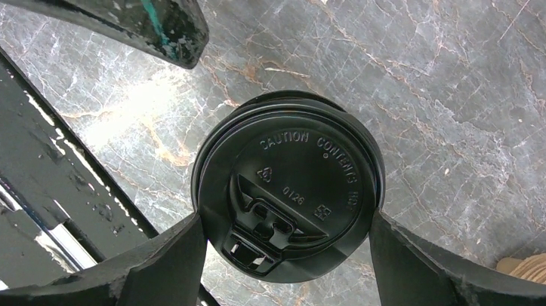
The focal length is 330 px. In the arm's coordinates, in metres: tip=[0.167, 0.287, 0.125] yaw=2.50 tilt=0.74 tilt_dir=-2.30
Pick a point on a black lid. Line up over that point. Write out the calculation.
Black lid: at (288, 179)
Going straight down, the gripper lands at: (288, 218)
Offset right in the picture ≈ -0.001 m
Offset up in the picture ≈ 0.019 m
Picture right, in the arm's axes = (cos(yaw), sin(yaw)) = (cos(2.50), sin(2.50)) = (-0.801, 0.598)
Picture up, in the arm's axes = (-sin(yaw), cos(yaw)) = (-0.598, -0.801)
Move = offset right * picture right + offset up * picture up = -0.001 * (-0.801, 0.598) + 0.019 * (-0.598, -0.801) = (-0.011, -0.016) m
Target = tip + move = (0.167, 0.287) + (-0.011, -0.016) = (0.156, 0.271) m
Length of the move = sqrt((-0.011)^2 + (-0.016)^2) = 0.019 m
Lined up before moving (within 0.02 m)? 0.019 < 0.02, so yes
